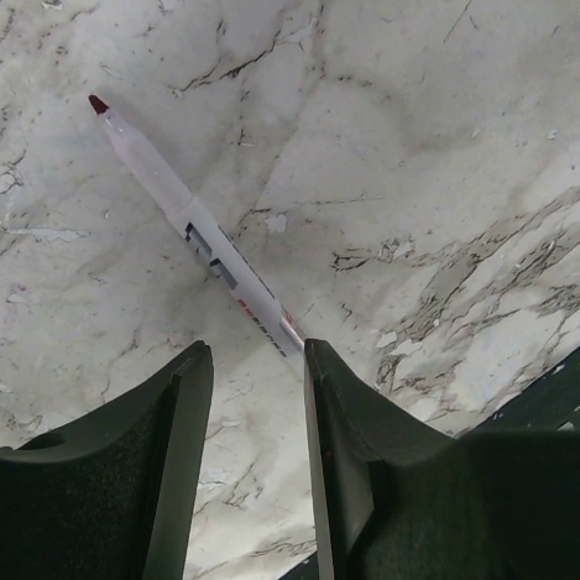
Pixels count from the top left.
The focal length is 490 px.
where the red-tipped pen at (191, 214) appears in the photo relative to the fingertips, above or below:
Above.
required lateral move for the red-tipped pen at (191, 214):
Left.
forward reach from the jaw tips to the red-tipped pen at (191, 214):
21 millimeters.
